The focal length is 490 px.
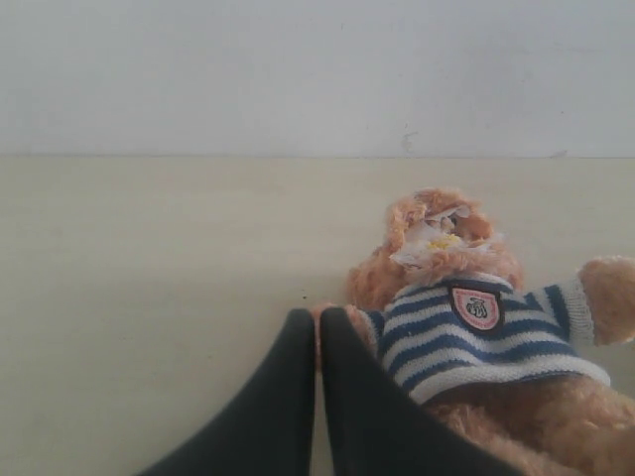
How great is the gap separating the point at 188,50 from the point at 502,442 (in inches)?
21.53

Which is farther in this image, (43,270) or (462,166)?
(462,166)

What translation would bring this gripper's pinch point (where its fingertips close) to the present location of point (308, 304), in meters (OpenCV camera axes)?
(-0.008, 0.046, 0.303)

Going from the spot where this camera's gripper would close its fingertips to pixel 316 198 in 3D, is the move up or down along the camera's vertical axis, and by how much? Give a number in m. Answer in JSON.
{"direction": "up", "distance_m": 0.052}

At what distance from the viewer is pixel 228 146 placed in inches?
26.82

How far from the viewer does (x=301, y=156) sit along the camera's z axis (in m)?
0.69

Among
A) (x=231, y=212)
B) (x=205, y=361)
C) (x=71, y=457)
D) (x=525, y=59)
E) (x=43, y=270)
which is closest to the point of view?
(x=71, y=457)

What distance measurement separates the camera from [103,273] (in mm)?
457

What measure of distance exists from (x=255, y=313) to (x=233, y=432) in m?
0.35

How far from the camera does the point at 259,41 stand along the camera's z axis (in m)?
0.60

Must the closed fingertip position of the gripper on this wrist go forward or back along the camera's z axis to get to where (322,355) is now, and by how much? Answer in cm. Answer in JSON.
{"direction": "back", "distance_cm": 2.4}

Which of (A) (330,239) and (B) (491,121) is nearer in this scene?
(A) (330,239)

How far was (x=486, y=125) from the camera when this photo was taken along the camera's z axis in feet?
2.22

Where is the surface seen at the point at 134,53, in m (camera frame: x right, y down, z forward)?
(-0.223, -0.200, 0.607)

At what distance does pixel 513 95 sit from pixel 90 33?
0.54 meters

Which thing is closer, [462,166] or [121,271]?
[121,271]

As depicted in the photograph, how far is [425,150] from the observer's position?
69.4 centimetres

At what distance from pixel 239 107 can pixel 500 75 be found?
0.34 metres

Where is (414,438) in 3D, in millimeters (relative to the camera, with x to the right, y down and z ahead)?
(13, 29, 65)

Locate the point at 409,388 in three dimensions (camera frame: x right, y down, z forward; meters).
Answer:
(0.050, 0.093, 0.263)

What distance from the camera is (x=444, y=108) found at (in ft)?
2.17

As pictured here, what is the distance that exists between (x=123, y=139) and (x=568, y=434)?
61.9 cm

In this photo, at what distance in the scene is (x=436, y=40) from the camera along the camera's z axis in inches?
24.04

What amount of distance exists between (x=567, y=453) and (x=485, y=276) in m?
0.12

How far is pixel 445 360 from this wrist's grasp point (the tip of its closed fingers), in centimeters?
16.4

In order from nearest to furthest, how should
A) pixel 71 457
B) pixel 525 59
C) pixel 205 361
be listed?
pixel 71 457
pixel 205 361
pixel 525 59

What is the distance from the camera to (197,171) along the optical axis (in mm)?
648
